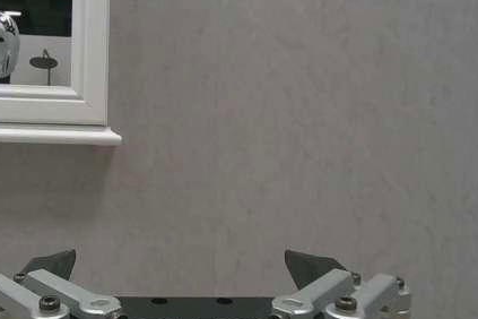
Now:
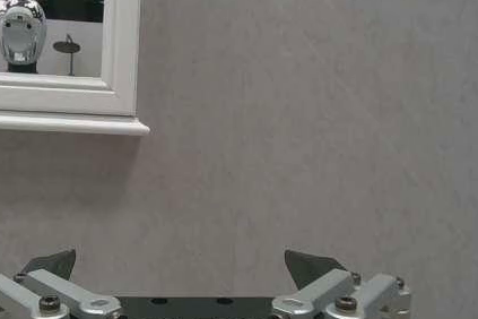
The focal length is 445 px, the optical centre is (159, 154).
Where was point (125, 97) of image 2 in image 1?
[97, 106]
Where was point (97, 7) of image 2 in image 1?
[70, 20]
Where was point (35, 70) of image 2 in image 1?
[8, 83]
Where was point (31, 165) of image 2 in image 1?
[2, 179]
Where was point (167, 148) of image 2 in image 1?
[142, 158]
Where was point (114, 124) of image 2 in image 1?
[85, 134]
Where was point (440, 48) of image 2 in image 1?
[409, 52]
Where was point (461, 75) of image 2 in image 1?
[431, 78]
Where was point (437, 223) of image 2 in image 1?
[415, 226]
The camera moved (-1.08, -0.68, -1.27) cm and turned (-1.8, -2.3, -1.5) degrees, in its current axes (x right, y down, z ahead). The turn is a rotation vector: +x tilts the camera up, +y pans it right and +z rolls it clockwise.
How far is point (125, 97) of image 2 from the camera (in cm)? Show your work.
Same point in image 1: (97, 106)
Lens distortion: small
Without the rotation = (97, 106) rotated by (1.8, 2.3, 1.5) degrees = (116, 91)
Shift in x = 116 - 125 = -9 px, too small to triangulate
Depth by eye ≈ 55.8 cm
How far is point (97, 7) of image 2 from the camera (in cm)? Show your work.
Same point in image 1: (70, 20)
Lens distortion: small
Without the rotation = (70, 20) rotated by (1.8, 2.3, 1.5) degrees = (91, 4)
Shift in x = 91 - 97 = -6 px, too small to triangulate
Depth by eye ≈ 58.9 cm
